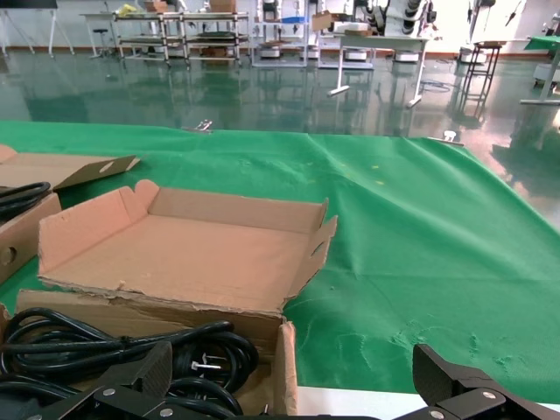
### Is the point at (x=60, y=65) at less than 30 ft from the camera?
Yes.

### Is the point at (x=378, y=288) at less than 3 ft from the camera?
Yes.

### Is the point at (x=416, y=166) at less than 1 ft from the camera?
No.

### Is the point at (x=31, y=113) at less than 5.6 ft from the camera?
No.

